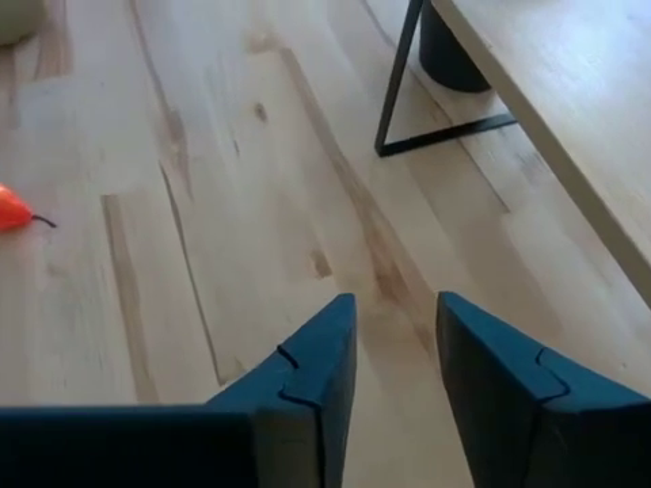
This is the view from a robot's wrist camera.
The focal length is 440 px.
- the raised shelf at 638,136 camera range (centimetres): 17.0
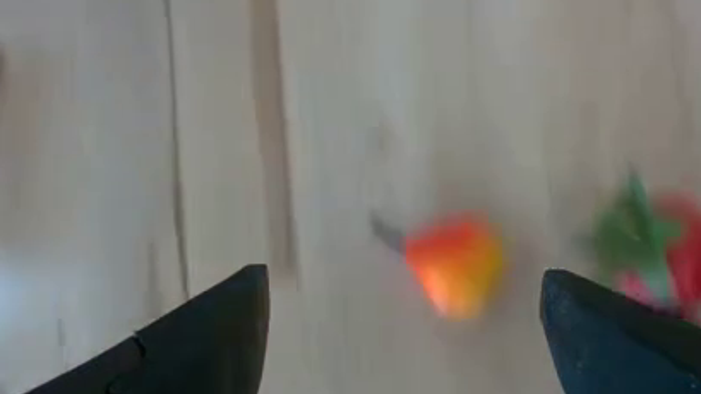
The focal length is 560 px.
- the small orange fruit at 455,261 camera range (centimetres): 16.4
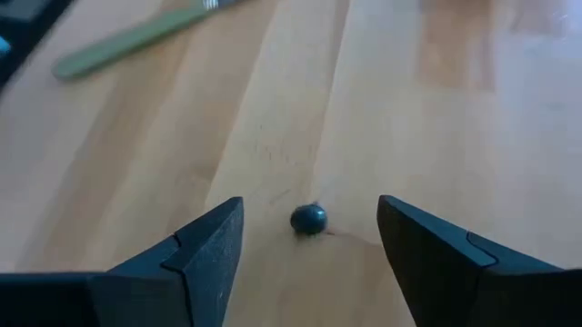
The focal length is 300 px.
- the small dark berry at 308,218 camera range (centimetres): 12.4
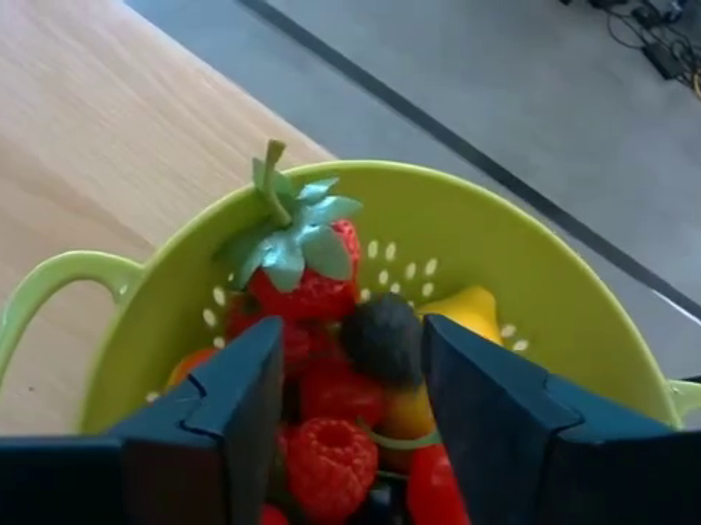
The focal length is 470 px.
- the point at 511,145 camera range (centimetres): 176.9
